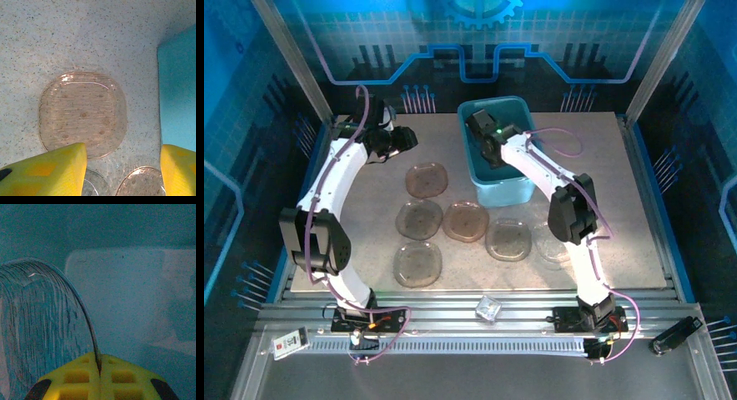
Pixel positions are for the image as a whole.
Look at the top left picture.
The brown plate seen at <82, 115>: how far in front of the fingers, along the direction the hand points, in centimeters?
Counting only the direction the gripper points, the brown plate seen at <82, 115> is ahead of the jaw tips by 17.3 cm.
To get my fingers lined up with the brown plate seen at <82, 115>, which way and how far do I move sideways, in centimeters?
To line the gripper up with the brown plate seen at <82, 115>, it needs to move 7.0 cm to the left.
